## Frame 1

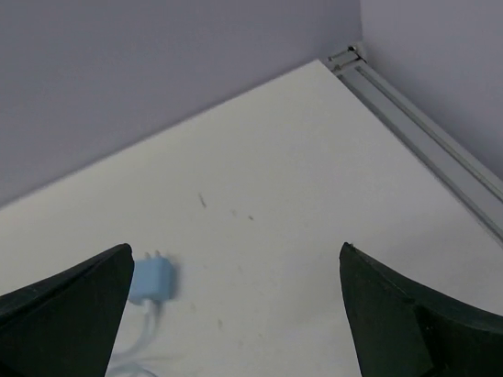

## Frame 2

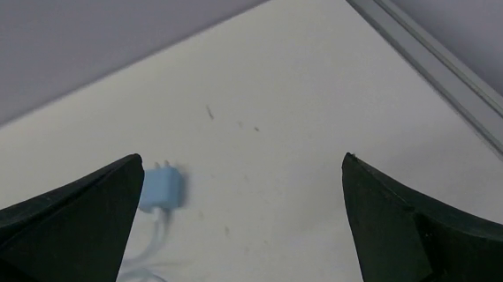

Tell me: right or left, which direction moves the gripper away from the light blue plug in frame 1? right
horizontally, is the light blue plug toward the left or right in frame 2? left
